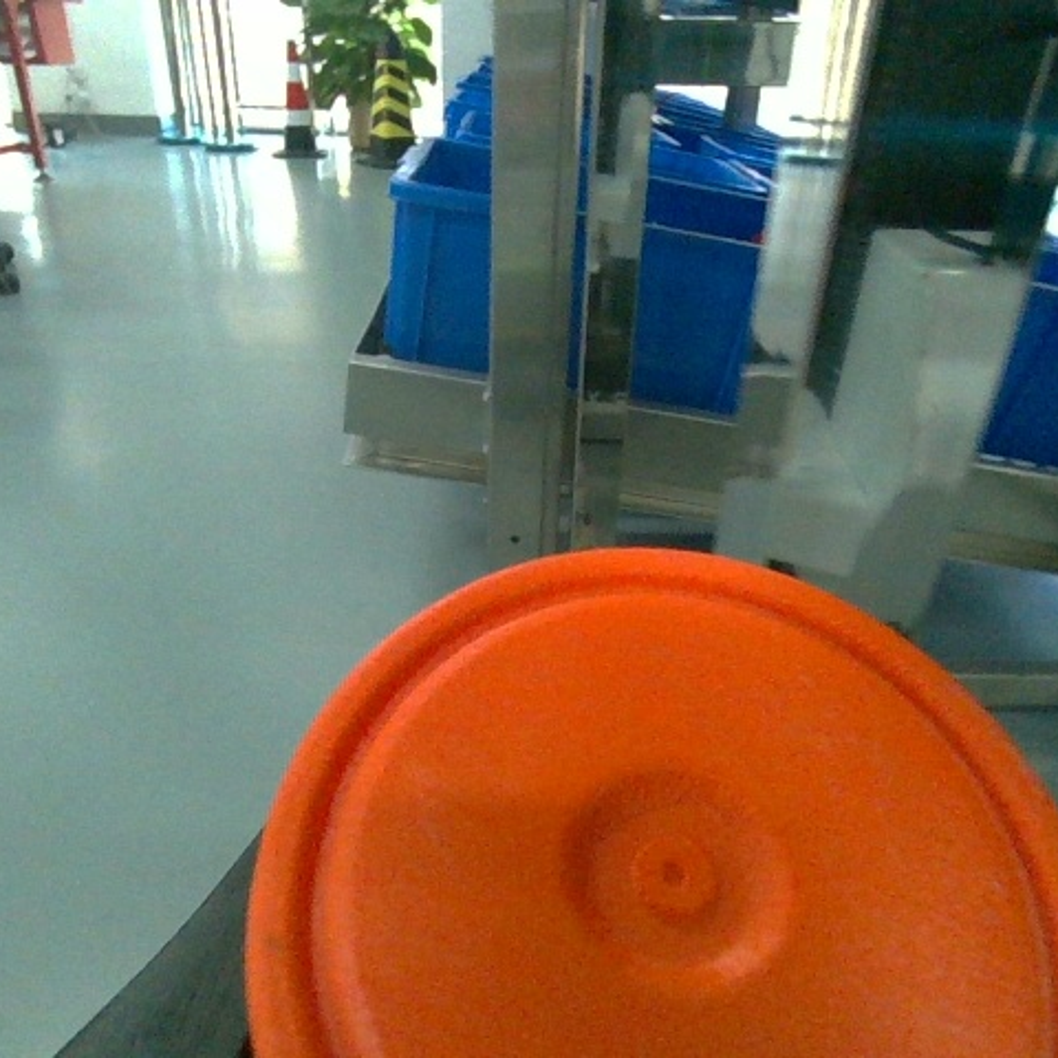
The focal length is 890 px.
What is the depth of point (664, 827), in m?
0.07
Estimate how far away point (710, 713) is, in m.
0.07
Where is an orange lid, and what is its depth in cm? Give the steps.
Location: (644, 803)
Opposite edges: (276, 804), (1052, 804)
Span in pixels = 1052 − 276 = 776 px
True span ≈ 6.0 cm
Depth = focal length × true span / span in pixels = 890 × 6.0 / 776 = 6.9 cm
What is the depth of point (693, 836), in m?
0.07
